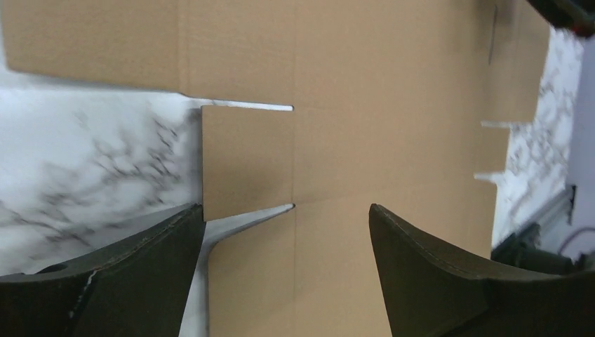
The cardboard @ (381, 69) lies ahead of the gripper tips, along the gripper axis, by 11 cm.
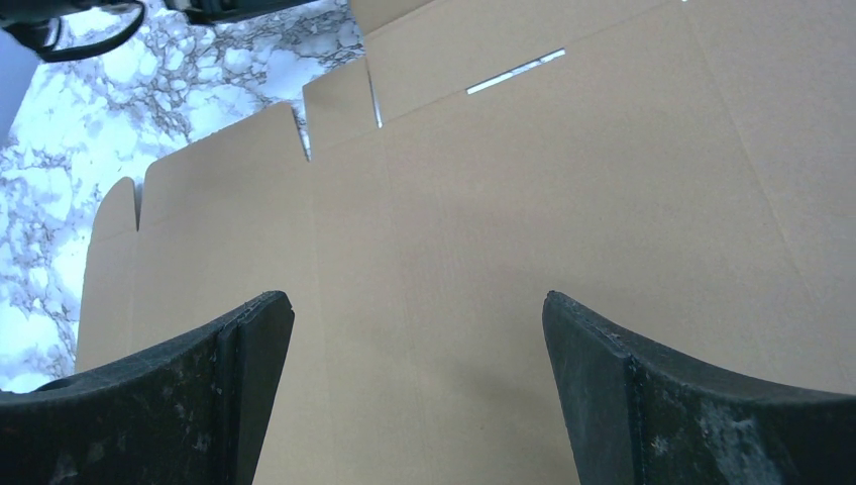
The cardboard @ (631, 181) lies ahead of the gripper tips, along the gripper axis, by 8 cm.
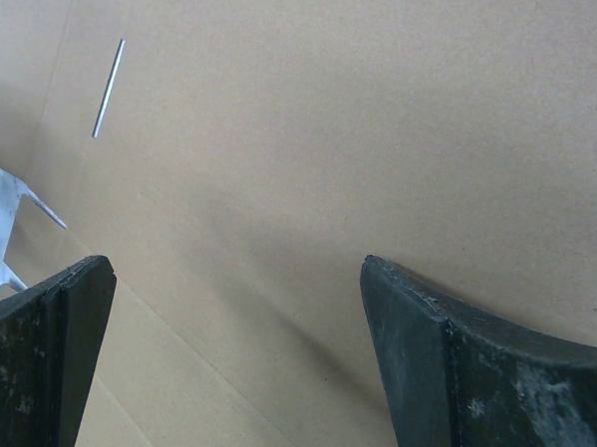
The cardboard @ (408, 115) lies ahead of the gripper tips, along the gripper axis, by 4 cm.
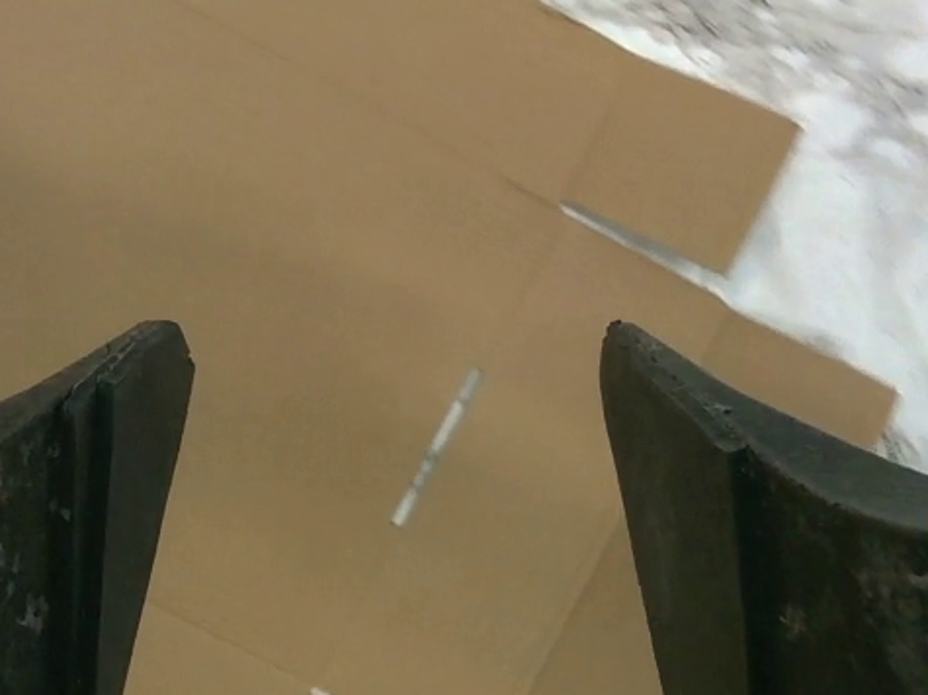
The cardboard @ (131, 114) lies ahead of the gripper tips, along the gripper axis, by 13 cm.
